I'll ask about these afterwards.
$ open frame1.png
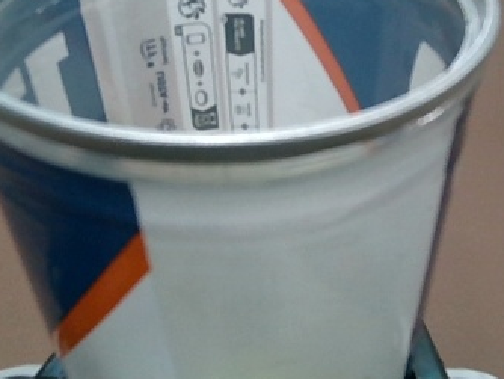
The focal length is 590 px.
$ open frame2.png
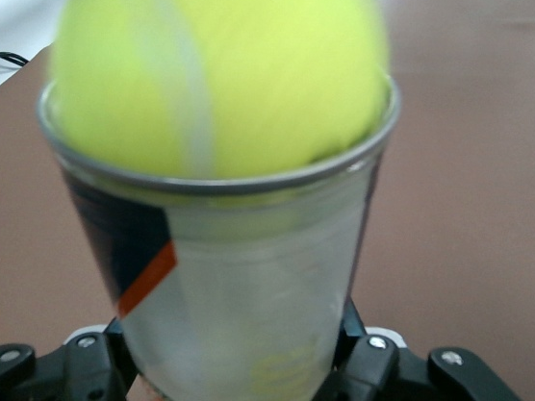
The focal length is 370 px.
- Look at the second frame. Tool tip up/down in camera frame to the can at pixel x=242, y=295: Up
